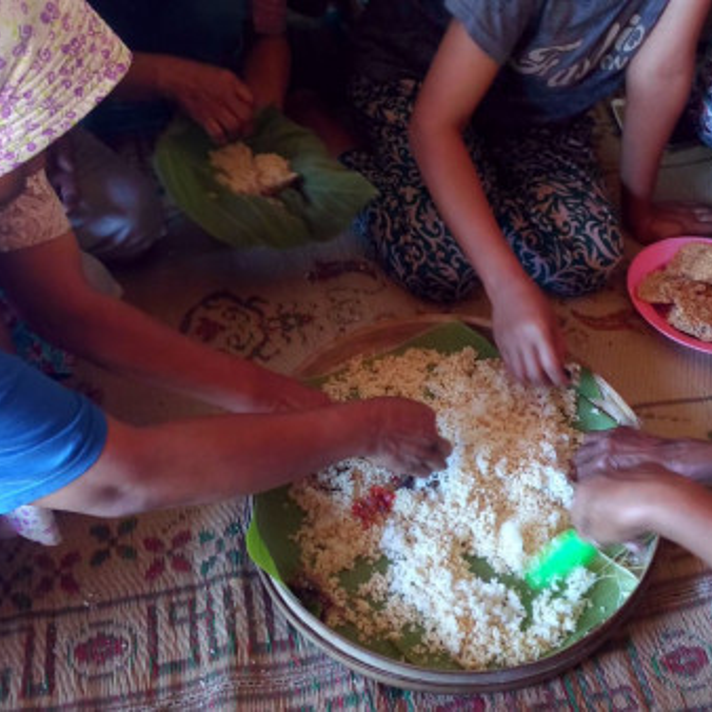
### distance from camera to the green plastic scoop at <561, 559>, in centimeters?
~112.6 cm

